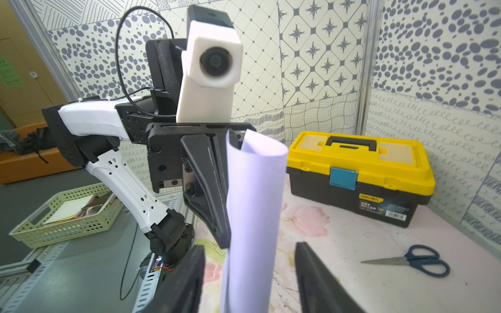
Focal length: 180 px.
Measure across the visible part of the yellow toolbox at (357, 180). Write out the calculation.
Physical size ≈ 21.7 cm
Edges: (349, 210), (371, 137)
Size in pixels = √((371 − 349)² + (210 − 137)²) = 76 px
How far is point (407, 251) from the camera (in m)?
0.427
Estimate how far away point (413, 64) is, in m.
0.518
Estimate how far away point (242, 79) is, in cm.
62.6
